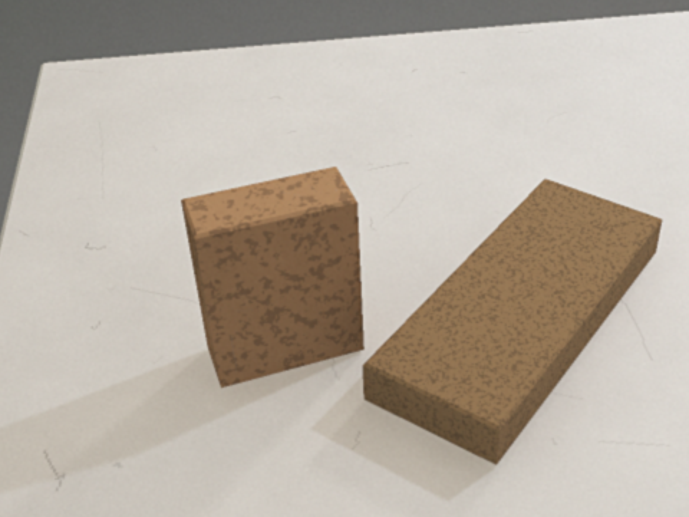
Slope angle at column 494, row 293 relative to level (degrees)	0 degrees
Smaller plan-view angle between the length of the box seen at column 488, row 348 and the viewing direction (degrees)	38 degrees
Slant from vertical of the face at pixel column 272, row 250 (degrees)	0 degrees
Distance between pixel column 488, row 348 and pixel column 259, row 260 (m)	0.06 meters
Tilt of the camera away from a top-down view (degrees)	51 degrees
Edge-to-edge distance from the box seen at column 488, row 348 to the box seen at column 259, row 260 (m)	0.01 meters
